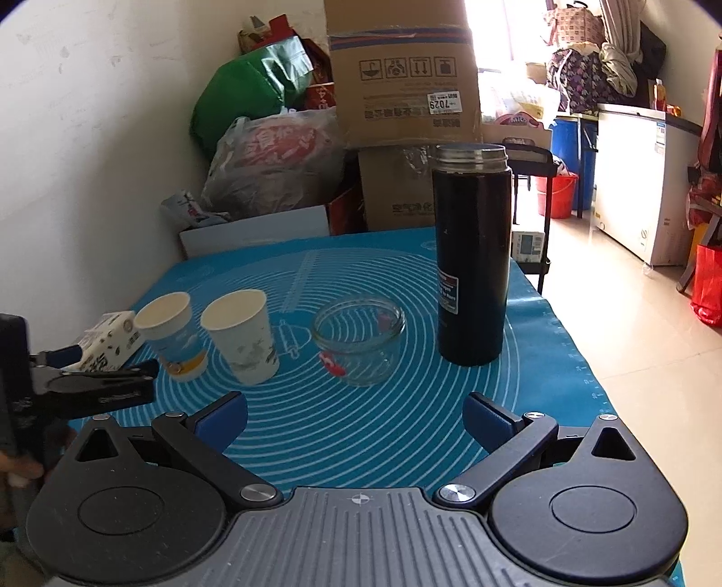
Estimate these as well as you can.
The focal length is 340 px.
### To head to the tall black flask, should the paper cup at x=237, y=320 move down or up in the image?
Up

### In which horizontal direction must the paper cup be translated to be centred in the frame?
Right

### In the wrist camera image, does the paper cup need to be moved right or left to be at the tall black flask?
Right

